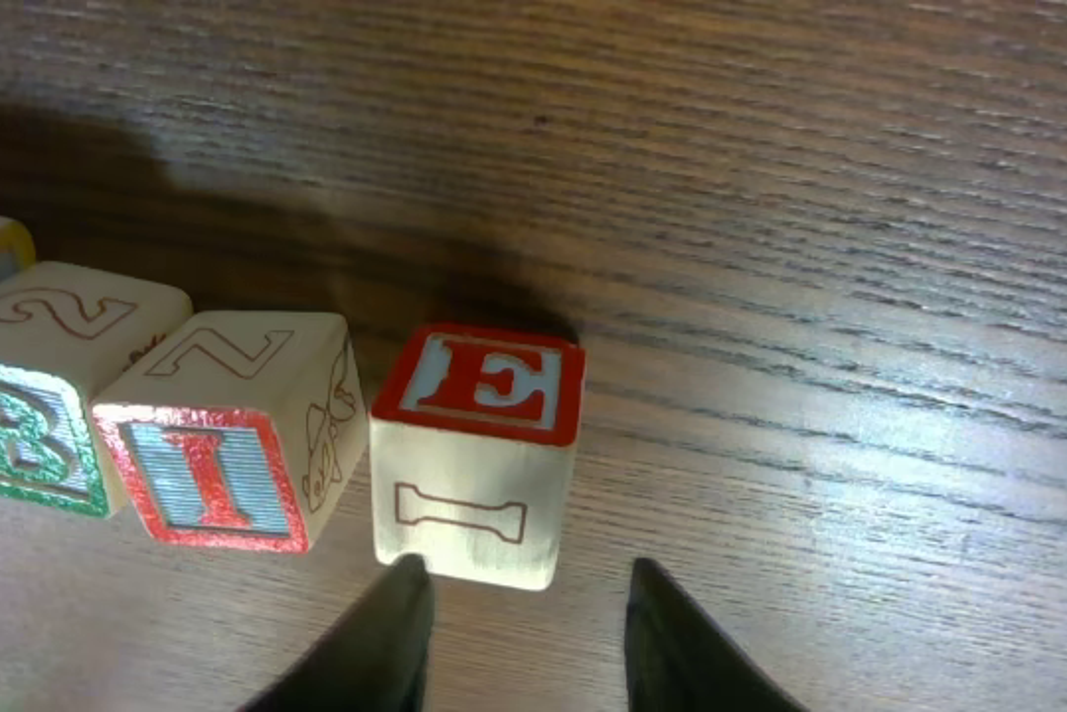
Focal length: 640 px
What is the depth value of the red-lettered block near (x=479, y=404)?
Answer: 9.5 cm
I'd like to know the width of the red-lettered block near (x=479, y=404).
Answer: 2.9 cm
